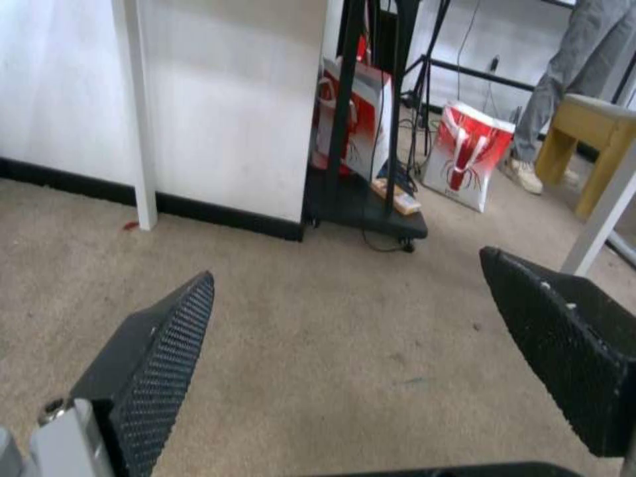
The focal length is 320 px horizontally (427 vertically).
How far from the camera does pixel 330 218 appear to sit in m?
1.024

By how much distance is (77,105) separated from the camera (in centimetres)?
84.3

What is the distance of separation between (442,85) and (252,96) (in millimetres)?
2359

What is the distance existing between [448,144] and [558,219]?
69.3 centimetres

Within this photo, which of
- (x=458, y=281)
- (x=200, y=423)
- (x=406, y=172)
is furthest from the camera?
(x=406, y=172)

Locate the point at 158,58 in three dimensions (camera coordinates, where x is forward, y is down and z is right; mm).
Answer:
(792, -354, -406)

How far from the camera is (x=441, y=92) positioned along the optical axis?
2737 mm

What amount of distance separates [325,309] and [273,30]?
52.6 cm

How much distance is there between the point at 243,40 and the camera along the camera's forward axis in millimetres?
773

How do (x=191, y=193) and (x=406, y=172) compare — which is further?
(x=406, y=172)

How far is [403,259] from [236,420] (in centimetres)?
66.4

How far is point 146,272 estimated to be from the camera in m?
0.774

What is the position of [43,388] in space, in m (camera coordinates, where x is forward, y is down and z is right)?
(0.532, 0.179, -0.468)

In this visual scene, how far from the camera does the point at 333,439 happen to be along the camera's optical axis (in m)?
0.570

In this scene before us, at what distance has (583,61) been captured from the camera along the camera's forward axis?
1656 mm

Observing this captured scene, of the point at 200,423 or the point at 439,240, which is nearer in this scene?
the point at 200,423

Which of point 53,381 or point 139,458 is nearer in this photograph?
point 139,458

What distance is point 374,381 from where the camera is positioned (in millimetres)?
679

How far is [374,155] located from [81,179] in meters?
0.895

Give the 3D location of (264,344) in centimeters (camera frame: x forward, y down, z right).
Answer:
(69.1, 15.8, -12.1)

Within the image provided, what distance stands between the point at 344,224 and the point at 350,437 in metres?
0.554

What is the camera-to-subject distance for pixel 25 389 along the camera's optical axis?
1.720 feet

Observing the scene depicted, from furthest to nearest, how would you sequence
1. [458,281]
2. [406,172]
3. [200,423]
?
[406,172] > [458,281] > [200,423]
